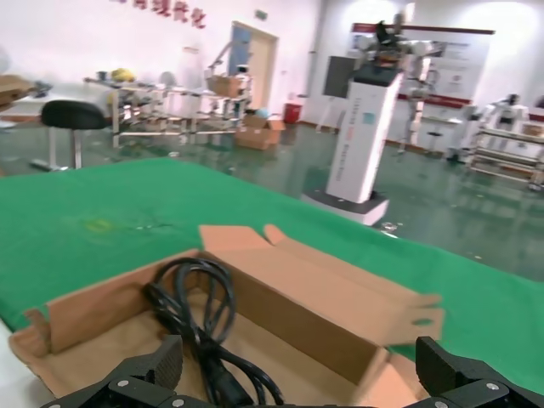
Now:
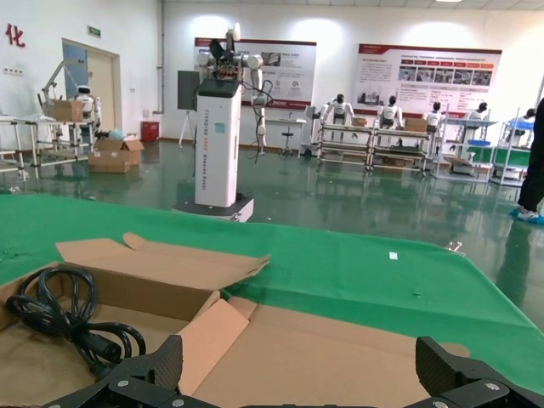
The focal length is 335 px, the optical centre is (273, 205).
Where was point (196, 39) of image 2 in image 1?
[355, 24]
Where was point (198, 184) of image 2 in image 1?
[333, 174]
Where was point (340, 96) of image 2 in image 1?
[512, 97]
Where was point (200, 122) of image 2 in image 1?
[348, 110]
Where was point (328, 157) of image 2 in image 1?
[480, 167]
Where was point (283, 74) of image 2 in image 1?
[444, 66]
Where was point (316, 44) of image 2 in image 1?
[494, 33]
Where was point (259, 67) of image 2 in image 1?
[426, 55]
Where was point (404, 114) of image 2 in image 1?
out of view
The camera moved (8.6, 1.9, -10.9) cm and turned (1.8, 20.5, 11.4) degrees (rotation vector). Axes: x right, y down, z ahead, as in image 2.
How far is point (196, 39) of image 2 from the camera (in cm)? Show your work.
Same point in image 1: (355, 24)
Lens distortion: small
Without the rotation = (355, 24) rotated by (-1.8, -20.5, -11.4) degrees = (198, 38)
Shift in x = 198 - 196 = 2 px, too small to triangulate
Estimated depth ≈ 677.3 cm
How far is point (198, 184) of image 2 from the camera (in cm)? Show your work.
Same point in image 1: (333, 174)
Lens distortion: small
Without the rotation = (333, 174) rotated by (-1.8, -20.5, -11.4) degrees = (206, 185)
Shift in x = 206 - 198 = 8 px, too small to triangulate
Estimated depth ≈ 261.5 cm
